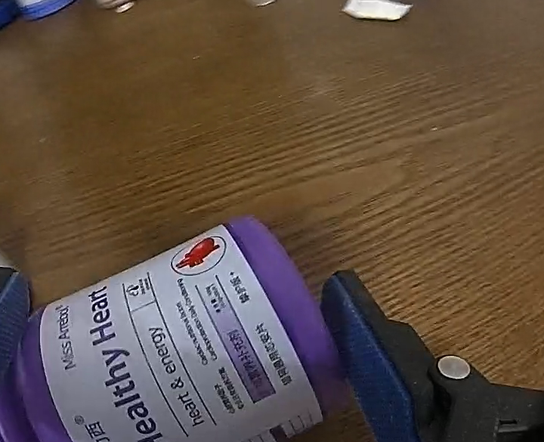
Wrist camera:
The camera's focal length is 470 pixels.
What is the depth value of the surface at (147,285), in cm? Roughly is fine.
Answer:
around 11 cm
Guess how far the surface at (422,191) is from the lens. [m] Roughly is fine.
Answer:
around 0.19 m
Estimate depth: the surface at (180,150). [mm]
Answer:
around 226 mm
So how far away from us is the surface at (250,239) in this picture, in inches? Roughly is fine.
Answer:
around 4 in
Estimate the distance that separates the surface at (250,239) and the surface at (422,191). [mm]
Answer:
around 106 mm
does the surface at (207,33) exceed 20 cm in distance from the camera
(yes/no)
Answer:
yes
